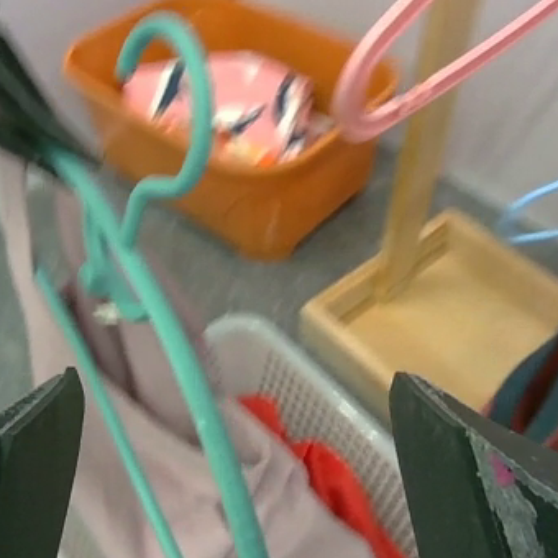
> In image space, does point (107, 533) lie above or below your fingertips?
Point (107, 533) appears below the fingertips in the shot.
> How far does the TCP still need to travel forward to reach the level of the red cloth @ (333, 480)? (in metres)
For the fingertips to be even with the red cloth @ (333, 480), the arm must advance 0.15 m.
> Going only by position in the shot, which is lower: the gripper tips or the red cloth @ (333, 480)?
The red cloth @ (333, 480) is lower in the shot.
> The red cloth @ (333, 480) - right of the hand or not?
Yes
